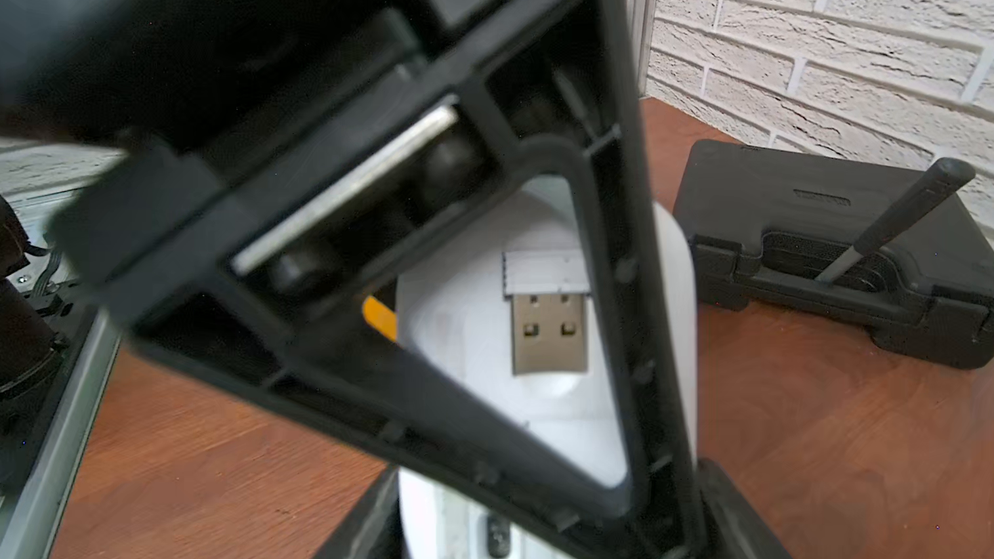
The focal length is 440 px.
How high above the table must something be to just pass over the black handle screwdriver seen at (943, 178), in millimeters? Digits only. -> 151
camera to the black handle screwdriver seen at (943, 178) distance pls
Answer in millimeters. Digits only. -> 237
